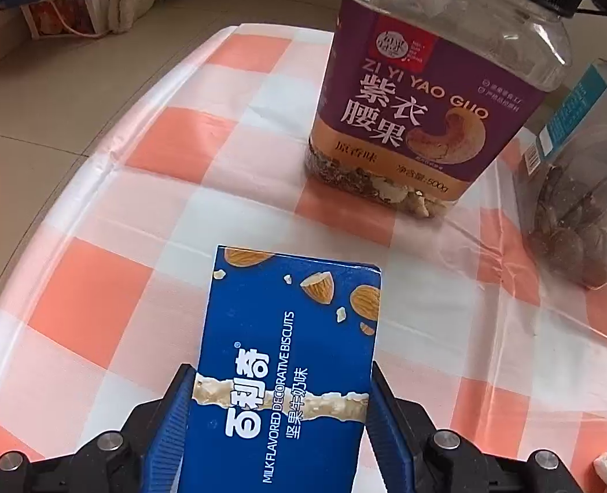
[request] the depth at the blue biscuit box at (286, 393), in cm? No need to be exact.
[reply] In this image, the depth of the blue biscuit box at (286, 393) is roughly 10 centimetres.
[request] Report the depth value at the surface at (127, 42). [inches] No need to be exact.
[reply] Along the camera's viewing axis, the surface at (127, 42) is 28 inches out.
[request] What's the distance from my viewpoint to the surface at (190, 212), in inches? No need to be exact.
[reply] From where the picture was taken, the surface at (190, 212) is about 7 inches away.
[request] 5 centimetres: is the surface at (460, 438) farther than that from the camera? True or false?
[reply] true
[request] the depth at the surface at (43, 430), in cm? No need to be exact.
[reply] Measured from the camera, the surface at (43, 430) is 12 centimetres away.
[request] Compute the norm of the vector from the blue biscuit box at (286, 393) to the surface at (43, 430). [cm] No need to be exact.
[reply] The real-world distance between the blue biscuit box at (286, 393) and the surface at (43, 430) is approximately 13 centimetres.
